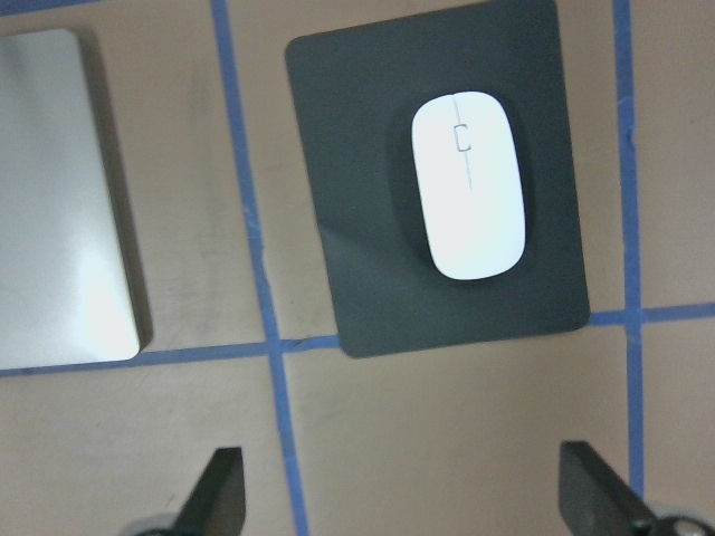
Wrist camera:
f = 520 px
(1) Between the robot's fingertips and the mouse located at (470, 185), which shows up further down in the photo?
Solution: the robot's fingertips
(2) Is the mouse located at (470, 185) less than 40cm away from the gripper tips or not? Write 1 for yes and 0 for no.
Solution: 1
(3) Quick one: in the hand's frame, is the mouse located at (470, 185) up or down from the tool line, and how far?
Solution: up: 9.1cm
